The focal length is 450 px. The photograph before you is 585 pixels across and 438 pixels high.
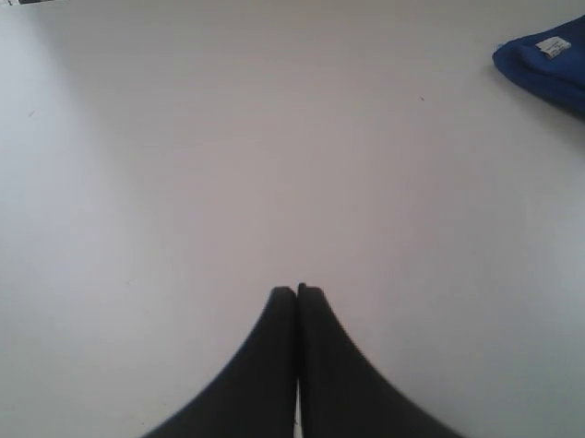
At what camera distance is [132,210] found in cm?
32.7

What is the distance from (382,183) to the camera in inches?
12.82

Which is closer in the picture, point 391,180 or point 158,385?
point 158,385

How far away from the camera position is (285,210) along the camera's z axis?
0.314 m

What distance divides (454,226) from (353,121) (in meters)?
0.137

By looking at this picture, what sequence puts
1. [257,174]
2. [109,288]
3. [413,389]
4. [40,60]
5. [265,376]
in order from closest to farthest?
[265,376]
[413,389]
[109,288]
[257,174]
[40,60]

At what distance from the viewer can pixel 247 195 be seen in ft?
1.075

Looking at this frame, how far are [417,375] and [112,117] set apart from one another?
33.8cm

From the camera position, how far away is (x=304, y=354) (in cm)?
9.0

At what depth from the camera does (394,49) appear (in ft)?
1.522

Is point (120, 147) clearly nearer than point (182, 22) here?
Yes

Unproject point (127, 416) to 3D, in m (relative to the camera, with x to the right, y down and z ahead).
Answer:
(-0.079, 0.095, 0.224)

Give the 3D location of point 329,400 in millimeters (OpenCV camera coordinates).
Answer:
(6, 27, 71)

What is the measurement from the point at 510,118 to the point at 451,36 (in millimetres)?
150

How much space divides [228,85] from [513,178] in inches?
10.59

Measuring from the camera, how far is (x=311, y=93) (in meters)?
0.419

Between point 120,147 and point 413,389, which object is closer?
point 413,389

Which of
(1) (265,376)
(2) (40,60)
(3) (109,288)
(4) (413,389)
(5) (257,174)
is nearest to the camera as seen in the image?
(1) (265,376)

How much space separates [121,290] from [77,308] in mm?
25

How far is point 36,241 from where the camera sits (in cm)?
31.3

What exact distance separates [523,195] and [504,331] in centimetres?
11.0

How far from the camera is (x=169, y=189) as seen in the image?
34.1cm

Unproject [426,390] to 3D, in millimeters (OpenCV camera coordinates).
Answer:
(63, 81, 221)
